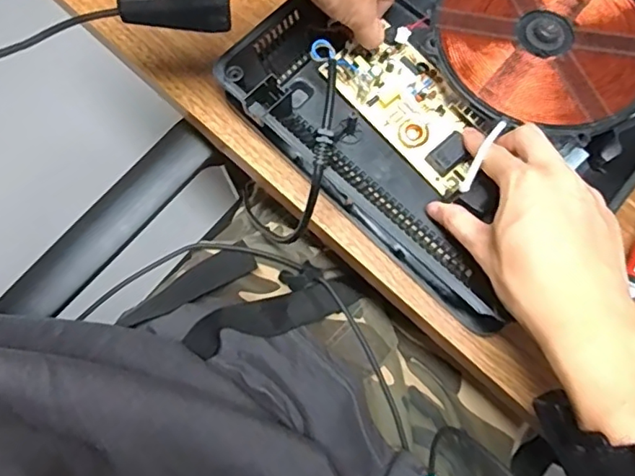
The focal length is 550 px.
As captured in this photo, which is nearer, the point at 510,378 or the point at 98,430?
the point at 98,430

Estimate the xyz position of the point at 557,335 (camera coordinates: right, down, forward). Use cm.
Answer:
(12.2, 4.8, 29.8)

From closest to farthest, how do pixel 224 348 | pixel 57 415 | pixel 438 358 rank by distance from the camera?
1. pixel 57 415
2. pixel 224 348
3. pixel 438 358

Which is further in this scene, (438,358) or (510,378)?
(438,358)

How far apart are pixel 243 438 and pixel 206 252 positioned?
20.7cm

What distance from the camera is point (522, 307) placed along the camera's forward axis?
0.314 m

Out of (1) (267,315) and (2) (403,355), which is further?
(2) (403,355)

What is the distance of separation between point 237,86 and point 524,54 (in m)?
0.210

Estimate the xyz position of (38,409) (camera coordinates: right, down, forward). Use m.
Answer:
(-0.152, 0.092, 0.304)

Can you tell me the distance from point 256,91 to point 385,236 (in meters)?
0.145

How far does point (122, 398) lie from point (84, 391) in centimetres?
2.4

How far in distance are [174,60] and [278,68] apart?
3.82 inches

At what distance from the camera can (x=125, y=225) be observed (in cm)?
51.5

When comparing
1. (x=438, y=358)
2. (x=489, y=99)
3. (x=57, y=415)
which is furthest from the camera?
(x=438, y=358)

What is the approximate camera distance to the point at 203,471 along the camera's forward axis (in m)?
0.358

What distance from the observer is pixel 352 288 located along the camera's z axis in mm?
550

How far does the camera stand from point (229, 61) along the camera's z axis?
394mm

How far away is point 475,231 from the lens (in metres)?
0.361

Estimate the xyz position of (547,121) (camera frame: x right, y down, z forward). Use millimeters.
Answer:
(157, -81, 383)

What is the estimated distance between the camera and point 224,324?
1.556ft

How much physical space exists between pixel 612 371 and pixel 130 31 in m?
0.428

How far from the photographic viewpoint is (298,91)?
0.435m

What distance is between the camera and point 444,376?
1.798ft
